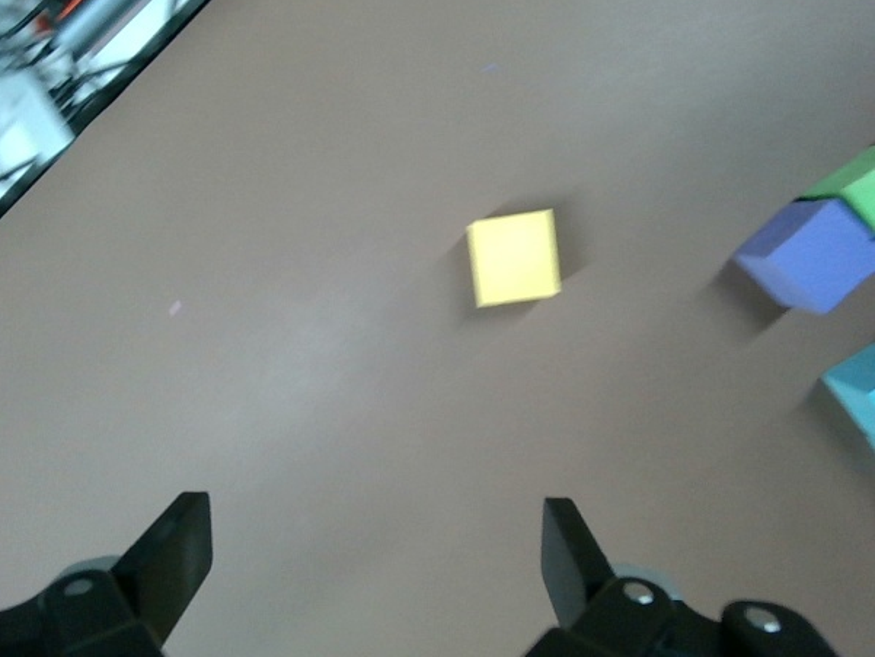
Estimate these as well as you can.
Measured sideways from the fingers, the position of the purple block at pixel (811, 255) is 292mm right.
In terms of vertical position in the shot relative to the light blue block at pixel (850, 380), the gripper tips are further down.
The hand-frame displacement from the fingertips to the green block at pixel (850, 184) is 317mm right, 132mm up and 242mm forward.
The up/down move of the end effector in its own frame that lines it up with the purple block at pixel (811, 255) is 83mm up.
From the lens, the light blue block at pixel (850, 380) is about 431mm away.
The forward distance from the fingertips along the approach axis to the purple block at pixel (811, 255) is 241mm.
